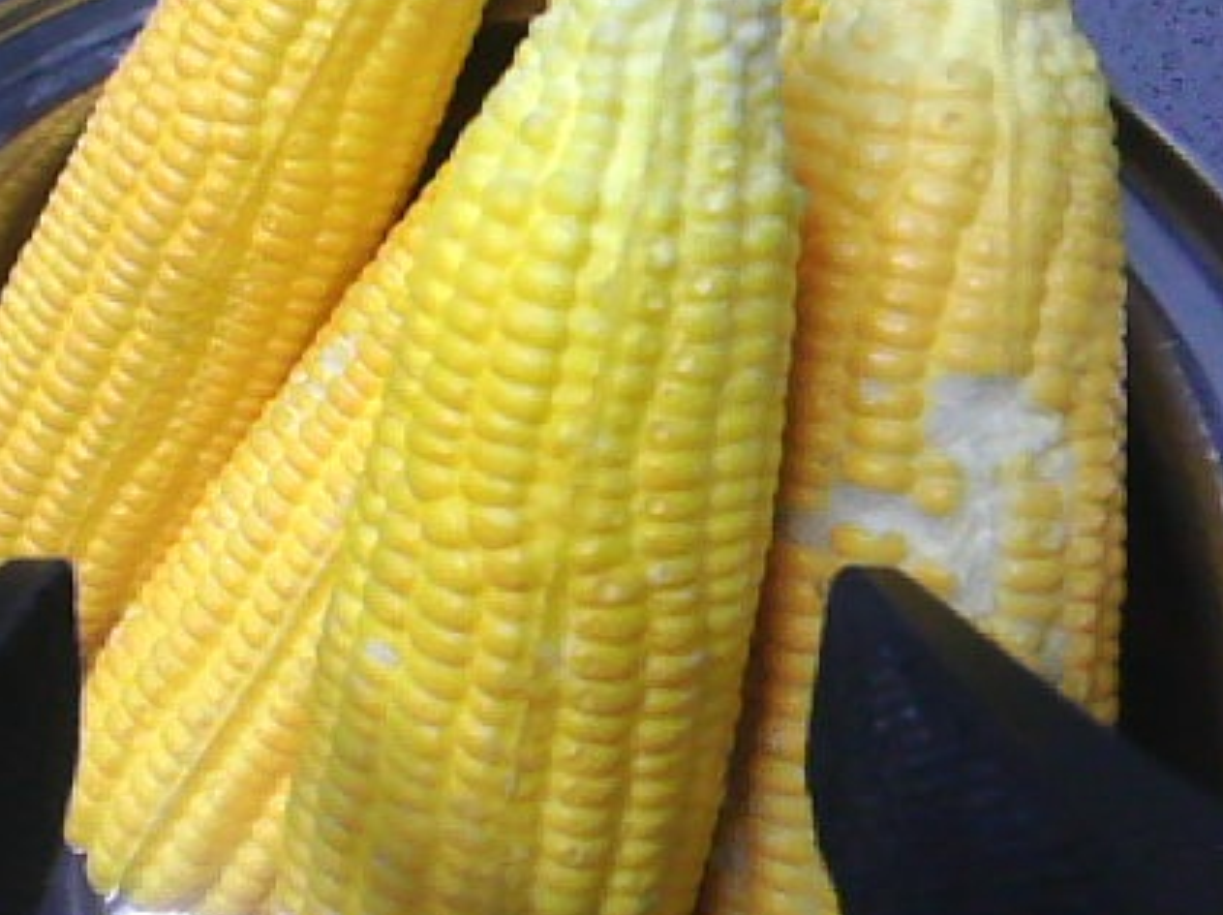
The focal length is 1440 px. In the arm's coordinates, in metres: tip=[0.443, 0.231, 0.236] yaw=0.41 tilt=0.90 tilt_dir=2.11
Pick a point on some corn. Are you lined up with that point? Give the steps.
Corn: pixel (547, 570)
Where the gripper would land if lowered vertically: (507, 773)
Error right in the image ≈ 0.006 m
Error up in the image ≈ 0.018 m
Image right, in the arm's axes = (cos(yaw), sin(yaw)) = (cos(0.41), sin(0.41)) = (0.917, 0.399)
Image up, in the arm's axes = (-sin(yaw), cos(yaw)) = (-0.399, 0.917)
Move = error right × image right + error up × image up = 0.006 × (0.917, 0.399) + 0.018 × (-0.399, 0.917) = (-0.002, 0.019) m
Goal = tip + move = (0.443, 0.231) + (-0.002, 0.019) = (0.441, 0.250) m
Length of the move = √((-0.002)² + 0.019²) = 0.019 m
Lined up (within 0.02 m)? 0.019 < 0.02, so yes
